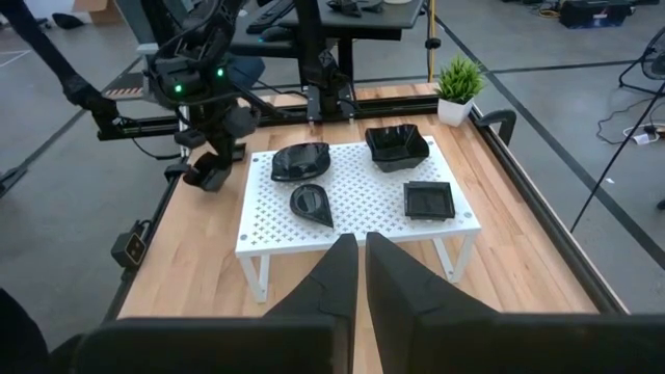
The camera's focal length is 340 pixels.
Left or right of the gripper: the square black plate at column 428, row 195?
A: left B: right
B
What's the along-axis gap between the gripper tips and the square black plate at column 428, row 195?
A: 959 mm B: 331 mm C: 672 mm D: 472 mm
B
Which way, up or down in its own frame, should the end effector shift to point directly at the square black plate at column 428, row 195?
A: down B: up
A
